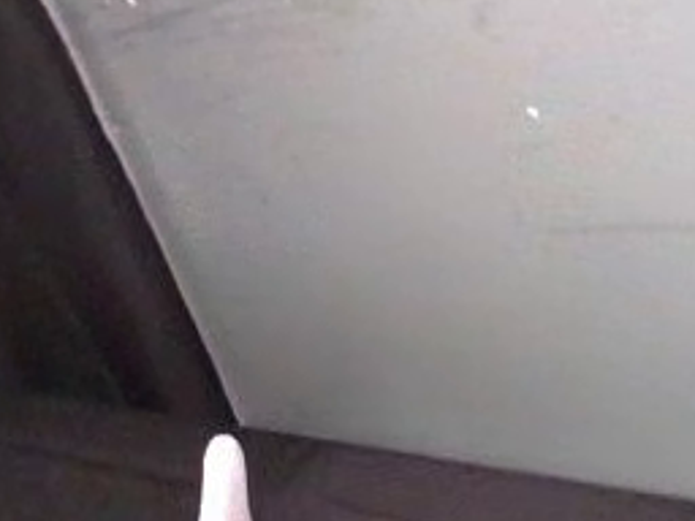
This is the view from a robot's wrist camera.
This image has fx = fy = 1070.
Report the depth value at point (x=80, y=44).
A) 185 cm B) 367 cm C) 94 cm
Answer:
C
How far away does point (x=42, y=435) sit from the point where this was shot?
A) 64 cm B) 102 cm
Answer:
A
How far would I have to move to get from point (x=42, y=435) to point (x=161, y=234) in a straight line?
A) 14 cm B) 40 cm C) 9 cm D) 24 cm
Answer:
B
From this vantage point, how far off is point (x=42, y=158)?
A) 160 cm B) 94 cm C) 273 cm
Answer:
B
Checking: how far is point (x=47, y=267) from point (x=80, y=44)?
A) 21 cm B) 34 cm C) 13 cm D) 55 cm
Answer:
A
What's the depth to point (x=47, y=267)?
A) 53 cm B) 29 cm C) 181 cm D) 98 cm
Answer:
D
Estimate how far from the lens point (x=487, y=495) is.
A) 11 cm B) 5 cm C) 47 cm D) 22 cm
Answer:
C
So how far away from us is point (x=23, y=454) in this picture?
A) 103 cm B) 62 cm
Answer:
B
